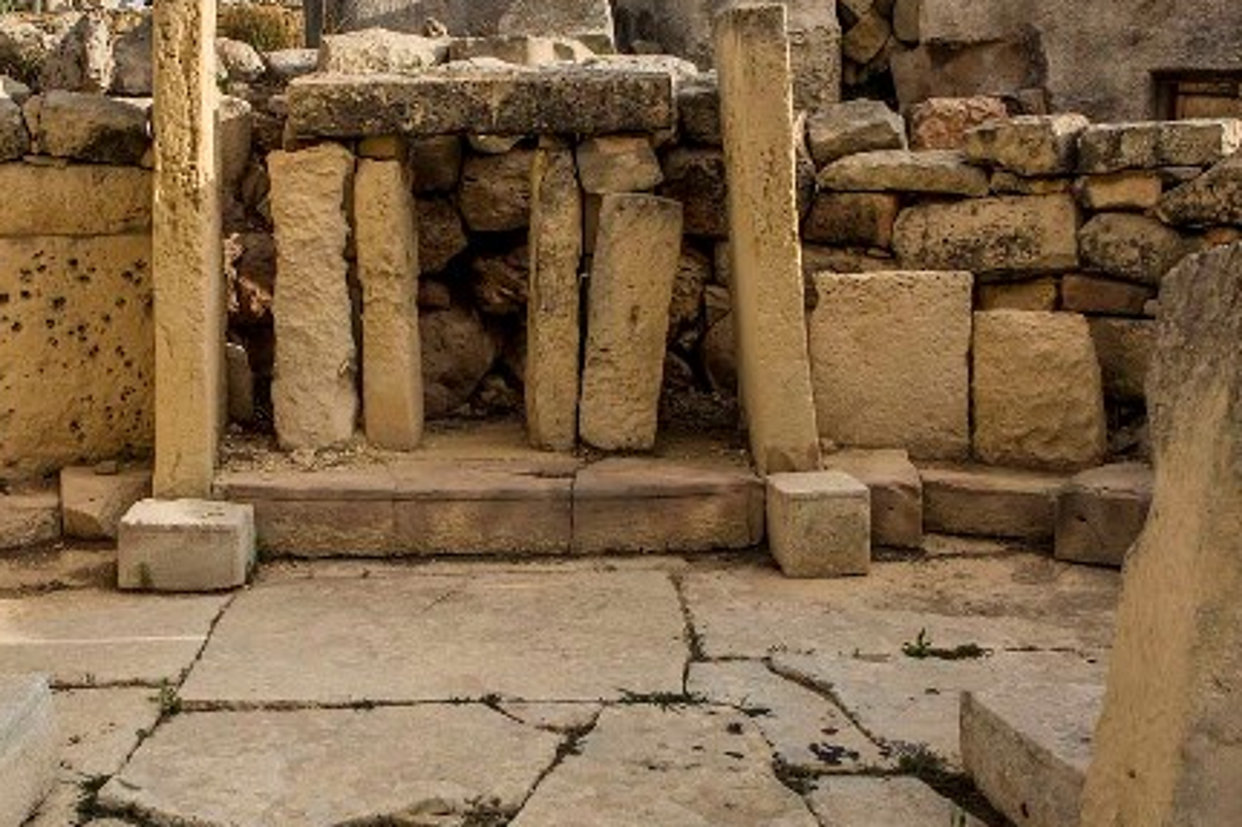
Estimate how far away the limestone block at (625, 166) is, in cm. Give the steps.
Edge pixels: (576, 165), (661, 165)
Actual size ≈ 28.1 cm
Apparent size = 661 − 576 = 85 px
Focal length ≈ 1750 px
Distance from the camera = focal length × actual size ÷ apparent size = 1750 × 28.1 ÷ 85 = 578.5 cm
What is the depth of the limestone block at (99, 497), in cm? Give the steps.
Edge pixels: (58, 495), (148, 495)
Actual size ≈ 29.3 cm
Apparent size = 148 − 58 = 90 px
Distance from the camera = focal length × actual size ÷ apparent size = 1750 × 29.3 ÷ 90 = 569.7 cm
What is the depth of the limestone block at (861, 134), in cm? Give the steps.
Edge pixels: (805, 141), (902, 118)
Actual size ≈ 35.2 cm
Apparent size = √((902 − 805)² + (141 − 118)²) = 100 px
Distance from the camera = focal length × actual size ÷ apparent size = 1750 × 35.2 ÷ 100 = 616.0 cm
